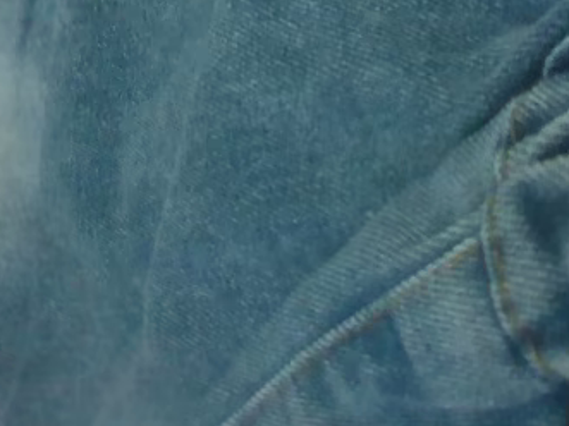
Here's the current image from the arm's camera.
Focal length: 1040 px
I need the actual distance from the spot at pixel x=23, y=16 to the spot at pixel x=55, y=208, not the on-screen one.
It comes to 5.4 centimetres.
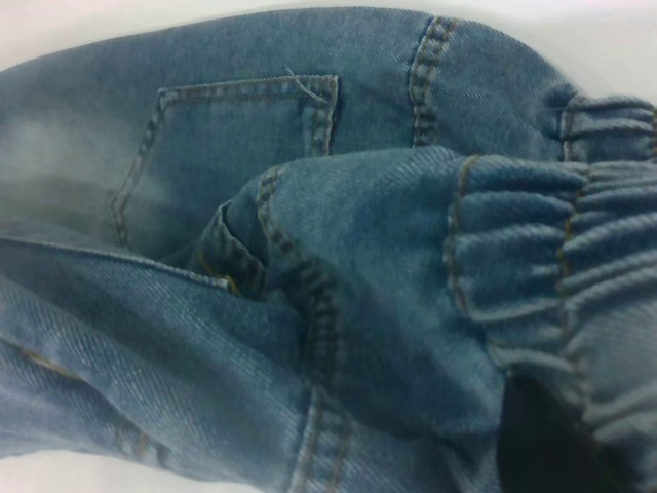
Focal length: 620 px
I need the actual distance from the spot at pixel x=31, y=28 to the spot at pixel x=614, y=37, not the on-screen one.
It comes to 39.2 centimetres.
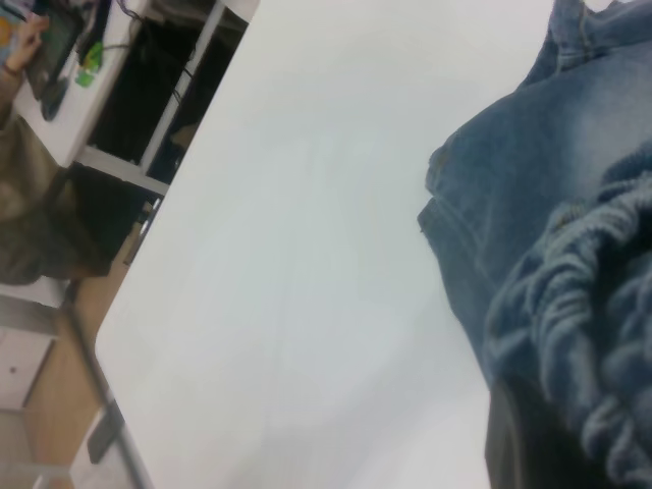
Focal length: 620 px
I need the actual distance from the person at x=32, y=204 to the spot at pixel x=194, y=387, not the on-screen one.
It comes to 133.5 centimetres.
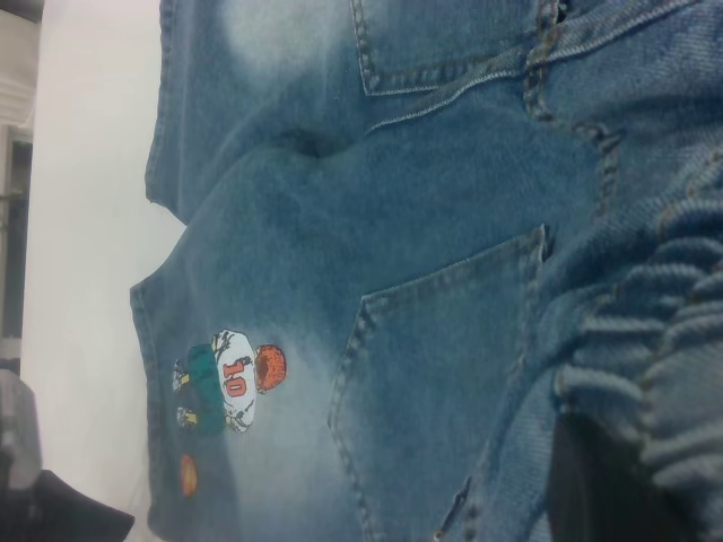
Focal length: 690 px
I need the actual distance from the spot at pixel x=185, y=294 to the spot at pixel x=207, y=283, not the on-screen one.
It comes to 3.8 centimetres.
